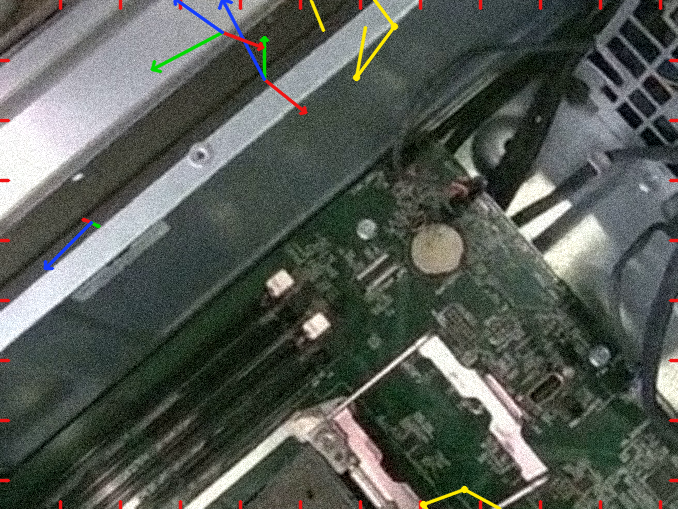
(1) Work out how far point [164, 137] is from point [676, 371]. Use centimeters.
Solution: Roughly 24.0 cm.
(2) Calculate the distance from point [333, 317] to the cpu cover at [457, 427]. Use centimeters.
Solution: Estimated: 6.3 cm.
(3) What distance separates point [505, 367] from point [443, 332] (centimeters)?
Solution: They're about 2.7 cm apart.
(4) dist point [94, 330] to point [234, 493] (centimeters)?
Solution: That's roughly 9.6 cm.
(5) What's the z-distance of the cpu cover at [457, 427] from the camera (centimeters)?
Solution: About 30.7 cm.
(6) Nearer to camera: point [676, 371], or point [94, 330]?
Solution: Point [94, 330] is the nearer one.
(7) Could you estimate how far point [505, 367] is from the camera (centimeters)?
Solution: Somewhere near 31.1 cm.
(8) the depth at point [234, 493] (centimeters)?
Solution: It's 30.0 cm away.
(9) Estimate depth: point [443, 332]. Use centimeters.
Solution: Somewhere near 31.3 cm.
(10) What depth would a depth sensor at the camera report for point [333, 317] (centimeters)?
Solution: About 31.4 cm.
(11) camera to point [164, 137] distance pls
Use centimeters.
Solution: Maybe 17.0 cm.
